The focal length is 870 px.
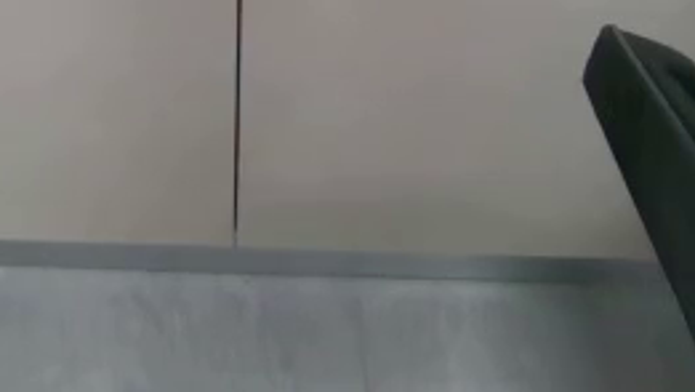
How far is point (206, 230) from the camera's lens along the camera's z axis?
785mm

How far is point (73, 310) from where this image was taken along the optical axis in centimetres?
89.2

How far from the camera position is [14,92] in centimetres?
62.8

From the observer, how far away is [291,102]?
0.664 metres

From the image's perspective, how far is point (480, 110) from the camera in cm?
68.6

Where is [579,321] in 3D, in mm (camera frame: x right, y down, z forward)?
(231, 125, 956)

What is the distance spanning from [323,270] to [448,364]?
15.6 centimetres

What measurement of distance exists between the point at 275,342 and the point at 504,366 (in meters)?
0.225

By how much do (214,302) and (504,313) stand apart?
300 mm

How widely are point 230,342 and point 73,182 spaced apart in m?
0.259

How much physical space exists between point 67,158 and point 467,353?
0.449 metres

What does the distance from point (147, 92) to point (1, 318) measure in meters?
0.371

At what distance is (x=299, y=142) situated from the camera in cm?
70.2

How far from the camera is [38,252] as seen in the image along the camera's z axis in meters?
0.896

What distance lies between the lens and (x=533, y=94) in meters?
0.676

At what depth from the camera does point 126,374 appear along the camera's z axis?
853 millimetres

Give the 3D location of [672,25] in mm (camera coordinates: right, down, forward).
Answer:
(220, -119, 630)

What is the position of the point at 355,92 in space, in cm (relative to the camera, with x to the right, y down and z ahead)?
(0.4, -7.9, 65.9)
